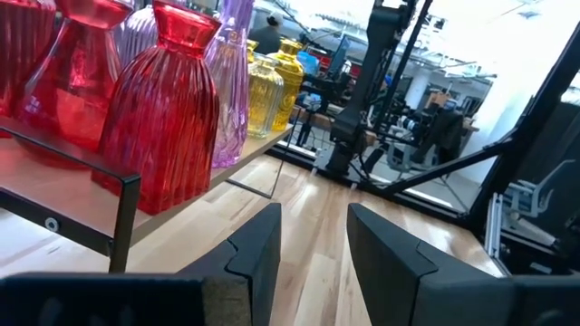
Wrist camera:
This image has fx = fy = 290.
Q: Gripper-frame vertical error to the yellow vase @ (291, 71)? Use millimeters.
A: up: 40 mm
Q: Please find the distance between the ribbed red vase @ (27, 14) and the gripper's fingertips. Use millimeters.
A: 212 mm
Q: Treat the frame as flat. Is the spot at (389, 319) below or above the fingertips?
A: below
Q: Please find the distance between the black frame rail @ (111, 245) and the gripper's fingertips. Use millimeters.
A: 103 mm
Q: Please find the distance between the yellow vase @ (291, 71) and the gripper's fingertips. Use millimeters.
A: 330 mm
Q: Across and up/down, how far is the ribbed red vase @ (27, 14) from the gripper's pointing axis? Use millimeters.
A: left: 170 mm and up: 81 mm
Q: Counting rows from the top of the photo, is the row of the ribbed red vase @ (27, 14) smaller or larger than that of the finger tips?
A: smaller
